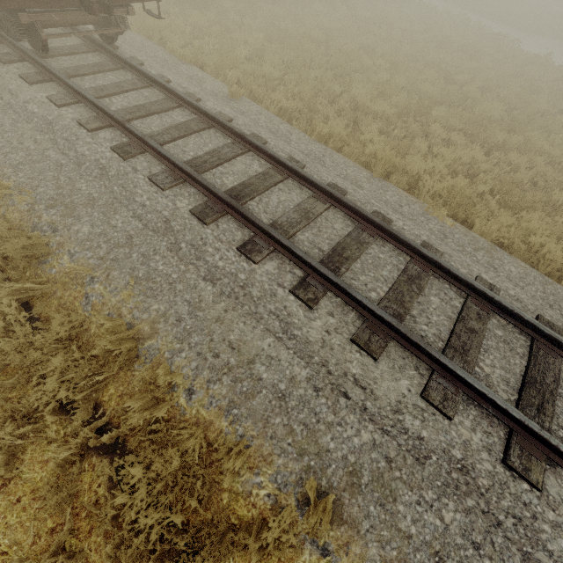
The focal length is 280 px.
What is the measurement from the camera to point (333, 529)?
8.70 ft

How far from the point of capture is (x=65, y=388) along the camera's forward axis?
298 centimetres

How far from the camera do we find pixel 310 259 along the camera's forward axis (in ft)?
12.7

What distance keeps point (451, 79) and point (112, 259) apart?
14.8 meters

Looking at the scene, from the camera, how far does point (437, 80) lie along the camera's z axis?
36.2ft

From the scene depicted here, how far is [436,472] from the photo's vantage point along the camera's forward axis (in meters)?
2.95

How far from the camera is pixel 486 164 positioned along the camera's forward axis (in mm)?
7500

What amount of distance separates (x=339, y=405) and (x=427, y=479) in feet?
3.68

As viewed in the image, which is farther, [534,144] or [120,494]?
[534,144]

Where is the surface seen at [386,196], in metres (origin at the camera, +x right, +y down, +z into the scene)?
(2.13, -1.72, 5.70)

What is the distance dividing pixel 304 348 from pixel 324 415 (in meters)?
0.76

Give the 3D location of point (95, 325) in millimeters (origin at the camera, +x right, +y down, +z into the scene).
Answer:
(-2333, 546, 3529)

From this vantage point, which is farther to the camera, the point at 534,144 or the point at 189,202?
the point at 534,144

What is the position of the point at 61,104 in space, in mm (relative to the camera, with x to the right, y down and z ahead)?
(-4064, -3269, 5191)

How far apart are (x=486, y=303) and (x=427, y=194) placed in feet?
11.3

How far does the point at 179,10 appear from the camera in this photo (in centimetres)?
1026

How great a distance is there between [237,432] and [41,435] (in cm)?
209

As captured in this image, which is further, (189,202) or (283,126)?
(283,126)

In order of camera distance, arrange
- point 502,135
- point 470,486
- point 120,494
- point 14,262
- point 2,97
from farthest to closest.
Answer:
point 502,135 → point 2,97 → point 14,262 → point 470,486 → point 120,494

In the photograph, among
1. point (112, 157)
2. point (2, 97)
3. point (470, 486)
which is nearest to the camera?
point (470, 486)

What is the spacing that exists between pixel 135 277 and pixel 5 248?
189 centimetres

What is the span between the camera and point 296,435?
2.94 metres

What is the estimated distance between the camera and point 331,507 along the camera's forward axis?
2.58m
